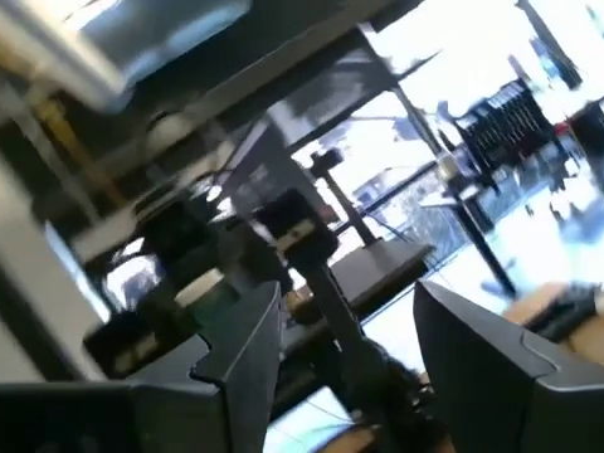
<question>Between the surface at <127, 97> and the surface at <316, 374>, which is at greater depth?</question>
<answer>the surface at <127, 97></answer>
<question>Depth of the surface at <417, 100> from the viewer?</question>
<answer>368 cm</answer>
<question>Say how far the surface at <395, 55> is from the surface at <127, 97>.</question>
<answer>239 cm</answer>
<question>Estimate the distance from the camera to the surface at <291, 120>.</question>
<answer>353 cm</answer>
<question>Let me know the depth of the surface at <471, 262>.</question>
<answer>342 cm</answer>
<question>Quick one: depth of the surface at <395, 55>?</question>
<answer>364 cm</answer>
